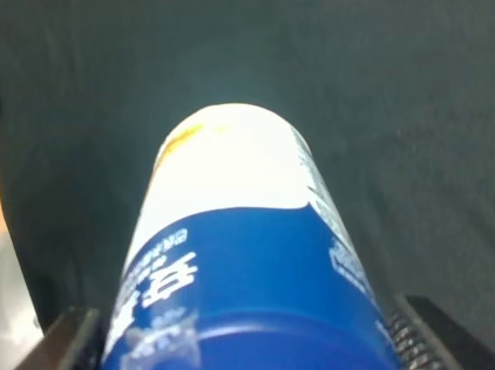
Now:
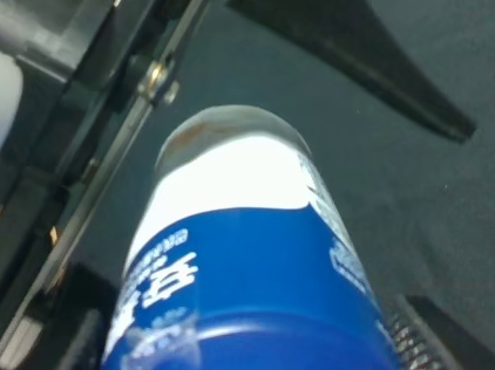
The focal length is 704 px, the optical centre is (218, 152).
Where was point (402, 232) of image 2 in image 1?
[353, 179]
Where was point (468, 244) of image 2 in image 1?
[418, 192]
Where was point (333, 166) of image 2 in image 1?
[285, 110]
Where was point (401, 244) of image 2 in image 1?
[351, 191]
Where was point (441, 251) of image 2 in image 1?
[391, 199]
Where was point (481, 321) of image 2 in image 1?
[427, 269]
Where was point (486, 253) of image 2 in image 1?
[435, 202]
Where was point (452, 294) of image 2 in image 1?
[399, 242]
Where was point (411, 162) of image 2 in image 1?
[364, 107]
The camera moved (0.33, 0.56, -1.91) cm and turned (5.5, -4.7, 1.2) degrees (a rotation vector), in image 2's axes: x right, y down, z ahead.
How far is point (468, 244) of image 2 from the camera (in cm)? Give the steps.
Same point in image 1: (418, 192)
Lens distortion: small
Without the rotation = (418, 192) rotated by (-5.5, 4.7, -1.2) degrees = (486, 257)
Parallax in x = 486 - 468 = 18 px
Pixels from centre = 486 - 218 = 268 px
Depth = (focal length * move right - pixels from centre * move ahead) / parallax = (704 * 0.33 - 268 * (-1.91)) / 18 = (232.32 - (-511.88)) / 18 = 744.2 / 18 = 41.3 cm
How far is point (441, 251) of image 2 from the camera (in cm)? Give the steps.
Same point in image 1: (391, 199)
Lens distortion: small
Without the rotation = (391, 199) rotated by (-5.5, 4.7, -1.2) degrees = (458, 265)
Parallax in x = 458 - 441 = 17 px
Pixels from centre = 458 - 218 = 240 px
Depth = (focal length * move right - pixels from centre * move ahead) / parallax = (704 * 0.33 - 240 * (-1.91)) / 17 = (232.32 - (-458.4)) / 17 = 690.72 / 17 = 40.6 cm
